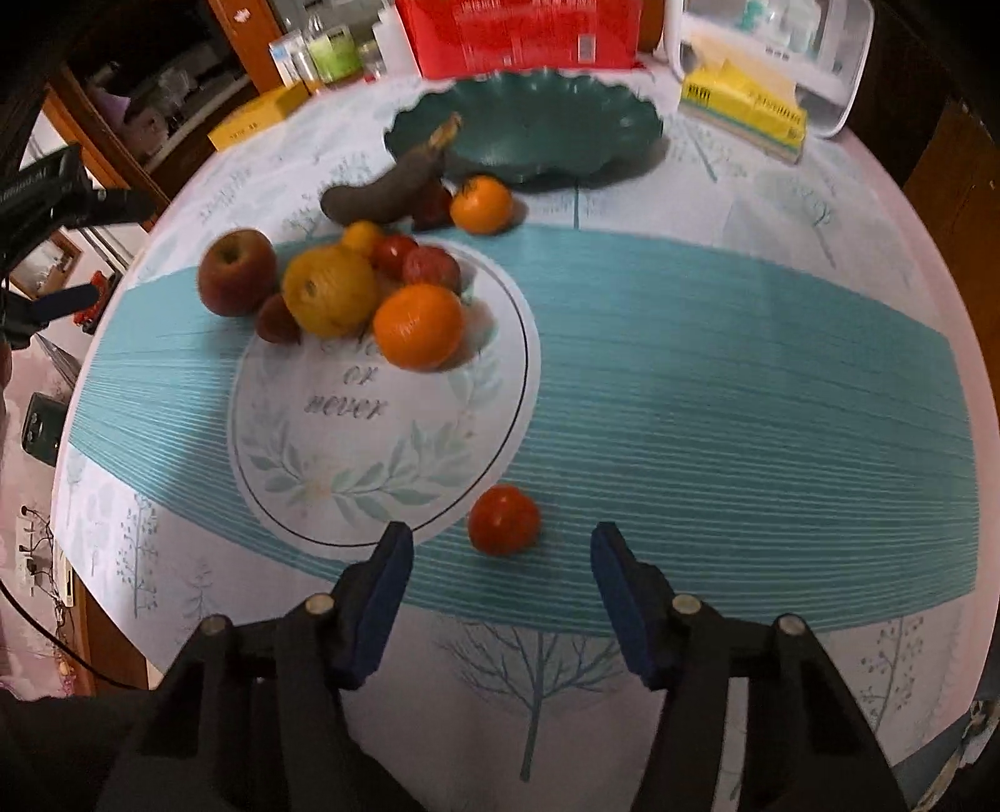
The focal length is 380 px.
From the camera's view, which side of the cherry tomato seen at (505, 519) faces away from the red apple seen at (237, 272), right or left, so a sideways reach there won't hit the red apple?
Right
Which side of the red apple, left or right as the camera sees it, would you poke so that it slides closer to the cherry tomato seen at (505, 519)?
Left
